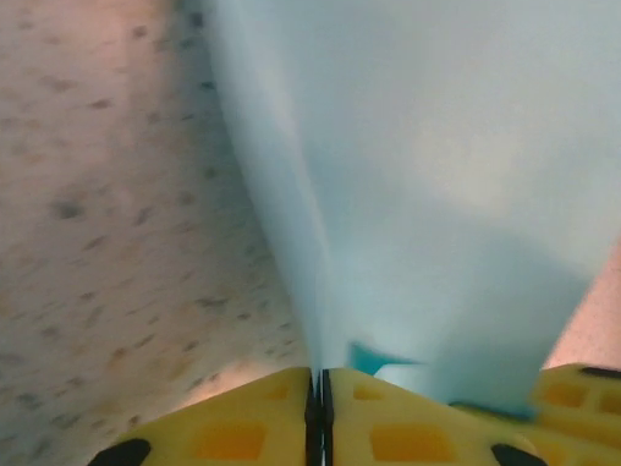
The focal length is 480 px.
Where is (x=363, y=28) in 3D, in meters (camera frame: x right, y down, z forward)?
(0.013, -0.048, 0.111)

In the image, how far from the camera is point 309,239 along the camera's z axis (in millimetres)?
114

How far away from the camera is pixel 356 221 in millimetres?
118

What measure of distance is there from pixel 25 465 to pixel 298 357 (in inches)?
2.38

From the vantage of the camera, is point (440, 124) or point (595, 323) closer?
point (440, 124)

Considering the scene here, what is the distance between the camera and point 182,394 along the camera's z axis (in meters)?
0.10

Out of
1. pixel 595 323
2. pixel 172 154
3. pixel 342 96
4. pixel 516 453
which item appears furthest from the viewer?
pixel 595 323

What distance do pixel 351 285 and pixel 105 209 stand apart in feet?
0.21

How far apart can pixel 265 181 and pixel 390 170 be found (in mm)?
34

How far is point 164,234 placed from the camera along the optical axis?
0.09 metres

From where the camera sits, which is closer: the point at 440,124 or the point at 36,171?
the point at 36,171

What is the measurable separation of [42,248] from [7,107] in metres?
0.02

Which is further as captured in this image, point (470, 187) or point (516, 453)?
point (470, 187)

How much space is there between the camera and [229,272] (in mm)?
100

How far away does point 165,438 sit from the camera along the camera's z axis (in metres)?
0.07

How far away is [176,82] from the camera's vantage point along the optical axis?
8.5cm

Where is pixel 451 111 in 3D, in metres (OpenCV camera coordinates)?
(0.038, -0.032, 0.125)

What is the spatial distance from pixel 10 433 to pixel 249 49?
0.08 metres

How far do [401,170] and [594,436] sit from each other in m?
0.08

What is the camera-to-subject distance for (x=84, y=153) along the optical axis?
0.08 metres

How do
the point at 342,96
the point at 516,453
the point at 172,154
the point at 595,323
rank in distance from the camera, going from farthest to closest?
1. the point at 595,323
2. the point at 342,96
3. the point at 172,154
4. the point at 516,453

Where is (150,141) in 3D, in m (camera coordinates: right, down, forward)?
(-0.028, -0.016, 0.083)

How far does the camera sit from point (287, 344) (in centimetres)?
11.6
